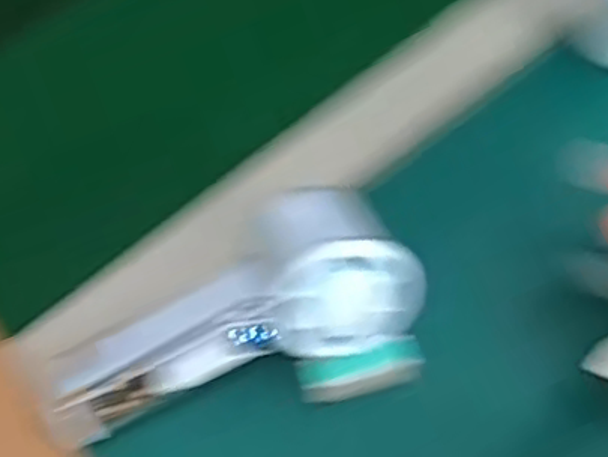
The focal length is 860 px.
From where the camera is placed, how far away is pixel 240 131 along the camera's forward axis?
67.7 cm

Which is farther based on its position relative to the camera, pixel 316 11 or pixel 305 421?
pixel 316 11

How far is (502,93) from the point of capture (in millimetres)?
477

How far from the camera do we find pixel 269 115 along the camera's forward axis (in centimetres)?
67.4

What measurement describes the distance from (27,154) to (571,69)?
0.395 meters

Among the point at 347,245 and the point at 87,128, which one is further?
the point at 87,128

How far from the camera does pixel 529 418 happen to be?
0.394 metres

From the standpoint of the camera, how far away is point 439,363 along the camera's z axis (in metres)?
0.409

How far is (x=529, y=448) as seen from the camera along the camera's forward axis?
1.289ft

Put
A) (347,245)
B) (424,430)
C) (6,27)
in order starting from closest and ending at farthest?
(347,245), (424,430), (6,27)

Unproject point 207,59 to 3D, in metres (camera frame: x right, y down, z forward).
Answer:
(-0.075, -0.132, 0.666)

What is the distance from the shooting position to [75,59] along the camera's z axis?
2.124ft

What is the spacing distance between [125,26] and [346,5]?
170mm

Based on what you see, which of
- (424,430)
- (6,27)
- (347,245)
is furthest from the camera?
(6,27)

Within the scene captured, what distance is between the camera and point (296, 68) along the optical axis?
0.665 meters

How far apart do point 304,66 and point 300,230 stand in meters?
0.311

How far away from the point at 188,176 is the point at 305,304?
0.336m

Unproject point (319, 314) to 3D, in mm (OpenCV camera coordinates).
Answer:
(6, 36, 362)

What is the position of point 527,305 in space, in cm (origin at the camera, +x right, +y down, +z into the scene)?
(10.2, 3.5, 39.5)

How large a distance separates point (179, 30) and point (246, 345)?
0.364 m

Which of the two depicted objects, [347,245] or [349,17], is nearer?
[347,245]

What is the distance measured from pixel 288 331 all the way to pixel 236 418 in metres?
0.069

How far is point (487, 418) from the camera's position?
40.1 centimetres
